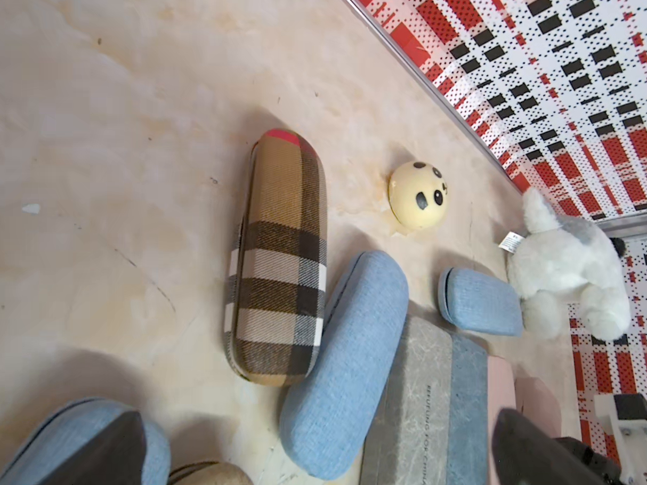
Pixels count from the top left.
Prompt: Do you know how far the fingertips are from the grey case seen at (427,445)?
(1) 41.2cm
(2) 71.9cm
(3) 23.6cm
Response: 3

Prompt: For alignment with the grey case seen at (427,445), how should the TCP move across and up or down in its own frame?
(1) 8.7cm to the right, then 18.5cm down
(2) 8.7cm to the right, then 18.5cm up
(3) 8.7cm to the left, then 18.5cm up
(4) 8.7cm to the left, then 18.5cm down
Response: 1

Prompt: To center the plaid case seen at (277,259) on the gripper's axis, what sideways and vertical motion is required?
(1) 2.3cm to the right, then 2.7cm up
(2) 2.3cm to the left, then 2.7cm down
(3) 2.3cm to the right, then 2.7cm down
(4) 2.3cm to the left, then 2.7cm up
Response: 2

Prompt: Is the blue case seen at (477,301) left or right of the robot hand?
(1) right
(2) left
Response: 1

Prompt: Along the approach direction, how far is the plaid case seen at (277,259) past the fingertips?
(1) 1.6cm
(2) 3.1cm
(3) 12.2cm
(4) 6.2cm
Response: 3

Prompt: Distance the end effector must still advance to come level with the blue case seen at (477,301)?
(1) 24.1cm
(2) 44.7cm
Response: 1

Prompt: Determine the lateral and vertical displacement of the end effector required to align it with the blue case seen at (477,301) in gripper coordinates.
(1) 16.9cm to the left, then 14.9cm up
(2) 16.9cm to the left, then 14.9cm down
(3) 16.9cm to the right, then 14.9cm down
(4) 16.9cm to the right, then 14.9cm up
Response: 3

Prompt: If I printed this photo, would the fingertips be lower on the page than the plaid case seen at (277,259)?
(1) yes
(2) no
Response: 1

